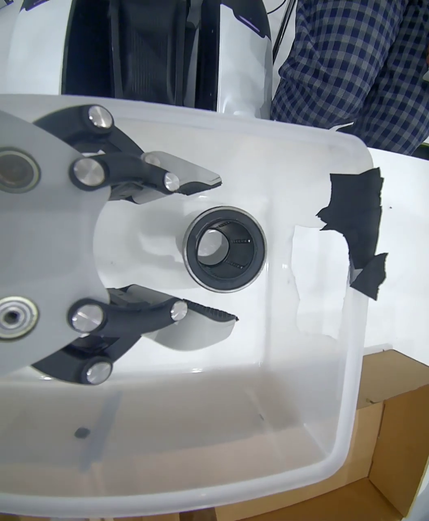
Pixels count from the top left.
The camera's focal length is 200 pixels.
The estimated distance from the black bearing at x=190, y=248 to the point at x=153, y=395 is 139 millimeters.
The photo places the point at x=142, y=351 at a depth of 174 millimeters.
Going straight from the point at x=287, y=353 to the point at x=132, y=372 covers 142 millimeters.
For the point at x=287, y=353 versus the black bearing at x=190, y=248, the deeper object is the point at x=287, y=353.
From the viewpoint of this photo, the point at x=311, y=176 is 131 millimeters away.
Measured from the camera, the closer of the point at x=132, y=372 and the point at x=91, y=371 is the point at x=91, y=371.
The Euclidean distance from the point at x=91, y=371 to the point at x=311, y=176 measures 156 millimeters.
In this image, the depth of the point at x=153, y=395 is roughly 157 millimeters.
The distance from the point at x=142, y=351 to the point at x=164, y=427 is 64 millimeters.
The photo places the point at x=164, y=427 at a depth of 129 millimeters.
